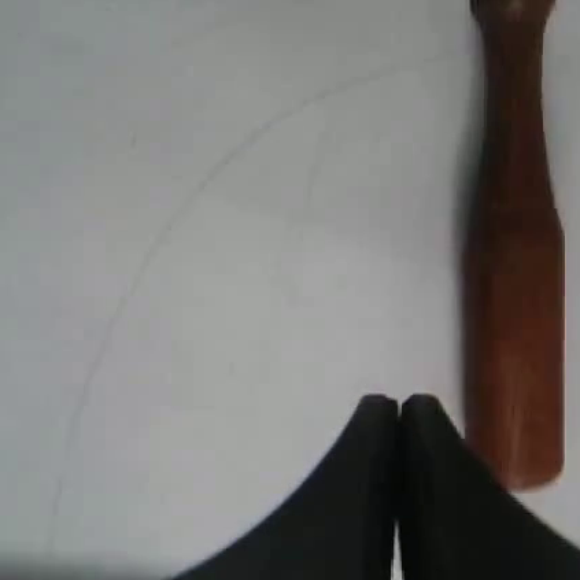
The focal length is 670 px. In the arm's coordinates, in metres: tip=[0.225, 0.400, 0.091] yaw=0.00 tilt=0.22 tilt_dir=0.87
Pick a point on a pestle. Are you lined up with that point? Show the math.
Pestle: at (514, 236)
Spot straight below the gripper: (346, 340)
Offset right in the image ≈ 0.045 m
Offset up in the image ≈ 0.036 m
Image right, in the arm's axes = (cos(yaw), sin(yaw)) = (cos(0.00), sin(0.00)) = (1.000, 0.000)
Image up, in the arm's axes = (-sin(yaw), cos(yaw)) = (0.000, 1.000)
Move = offset right · image right + offset up · image up = 0.045 · (1.000, 0.000) + 0.036 · (0.000, 1.000) = (0.045, 0.036) m
New position = tip + move = (0.225, 0.400) + (0.045, 0.036) = (0.270, 0.436) m
Distance to move = √(0.045² + 0.036²) = 0.058 m
Lined up (within 0.02 m)? 0.058 ≥ 0.02, so no
